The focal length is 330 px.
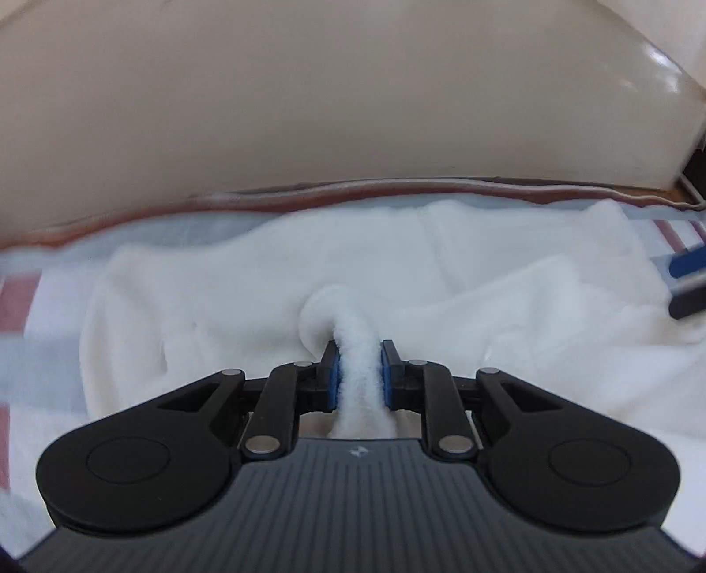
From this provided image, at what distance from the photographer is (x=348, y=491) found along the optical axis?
49 mm

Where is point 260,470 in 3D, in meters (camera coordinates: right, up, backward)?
(-0.018, -0.035, -0.052)

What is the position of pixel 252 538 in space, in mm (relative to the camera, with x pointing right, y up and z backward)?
(-17, -40, -38)

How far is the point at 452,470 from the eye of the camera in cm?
5.2

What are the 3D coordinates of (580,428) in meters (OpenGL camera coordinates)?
(0.050, -0.033, -0.056)

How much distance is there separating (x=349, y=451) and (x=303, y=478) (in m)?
0.011

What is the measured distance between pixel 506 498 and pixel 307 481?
3.5cm

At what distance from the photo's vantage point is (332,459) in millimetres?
56

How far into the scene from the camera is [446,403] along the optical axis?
7.8 cm

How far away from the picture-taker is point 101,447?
0.047m

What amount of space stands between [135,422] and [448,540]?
2.72 inches

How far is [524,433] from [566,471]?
14mm

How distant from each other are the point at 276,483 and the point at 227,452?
0.043 feet

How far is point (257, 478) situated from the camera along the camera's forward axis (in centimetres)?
5.0

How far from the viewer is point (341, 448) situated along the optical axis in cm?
5.9

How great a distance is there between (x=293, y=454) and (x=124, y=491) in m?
0.035

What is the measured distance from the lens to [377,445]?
0.060 metres

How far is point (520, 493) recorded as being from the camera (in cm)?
4.3
